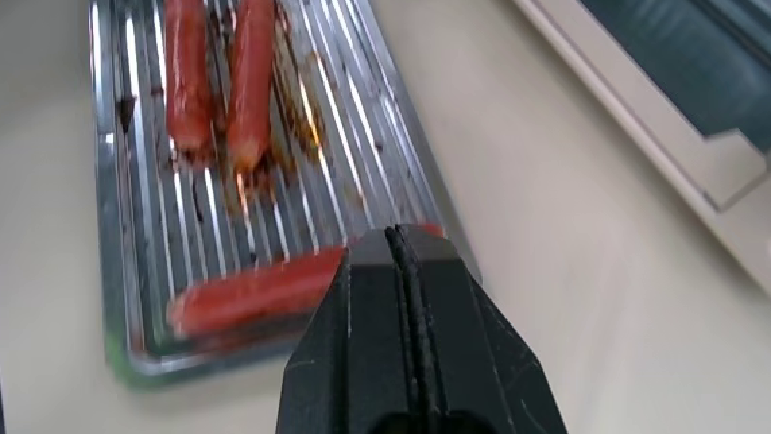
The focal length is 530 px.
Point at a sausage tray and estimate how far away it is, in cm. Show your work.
Location: (179, 225)
Edge pixels: (96, 171), (431, 153)
Size in pixels = √((431 - 96)² + (171 - 153)²) = 335 px
Actual size ≈ 14.7 cm
Depth = focal length × actual size / size in pixels = 530 × 14.7 / 335 = 23.3 cm
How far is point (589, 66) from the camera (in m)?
0.266
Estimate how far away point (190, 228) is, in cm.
21.8
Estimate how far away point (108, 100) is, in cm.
23.7
